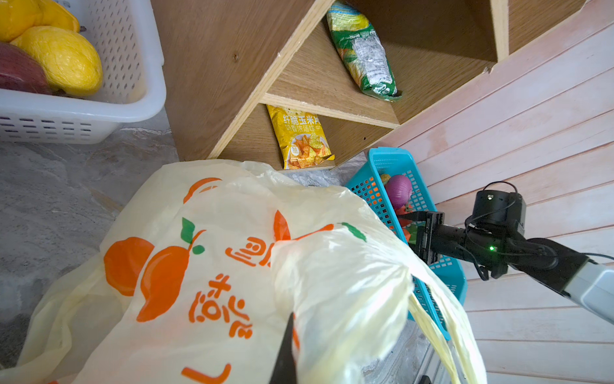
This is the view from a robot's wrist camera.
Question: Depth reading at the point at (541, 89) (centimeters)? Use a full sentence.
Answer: From the viewpoint of this photo, the point at (541, 89) is 48.5 centimetres away.

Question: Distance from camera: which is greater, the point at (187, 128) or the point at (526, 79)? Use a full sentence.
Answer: Of the point at (187, 128) and the point at (526, 79), the more distant from the viewpoint is the point at (526, 79).

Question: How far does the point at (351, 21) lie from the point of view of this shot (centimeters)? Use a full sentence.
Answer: The point at (351, 21) sits 30.4 centimetres from the camera.

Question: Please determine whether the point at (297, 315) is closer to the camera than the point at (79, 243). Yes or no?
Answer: Yes.

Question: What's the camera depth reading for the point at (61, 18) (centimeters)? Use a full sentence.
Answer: From where the picture was taken, the point at (61, 18) is about 21.4 centimetres away.

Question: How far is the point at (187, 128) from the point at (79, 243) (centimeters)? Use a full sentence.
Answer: From the point at (187, 128) to the point at (79, 243) it is 14.6 centimetres.

